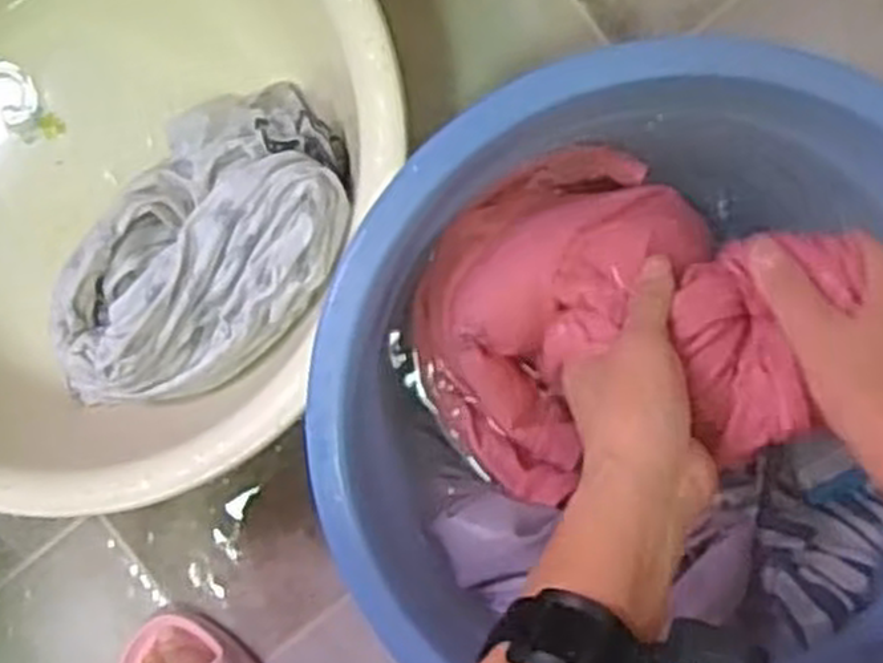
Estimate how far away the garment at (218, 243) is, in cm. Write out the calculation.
Edge pixels: (312, 105), (80, 401)
Physical size ≈ 22.8 cm
Size in pixels = √((312 − 80)² + (401 − 105)²) = 376 px
Focal length ≈ 1060 px
Distance from the camera = focal length × physical size / size in pixels = 1060 × 22.8 / 376 = 64.3 cm
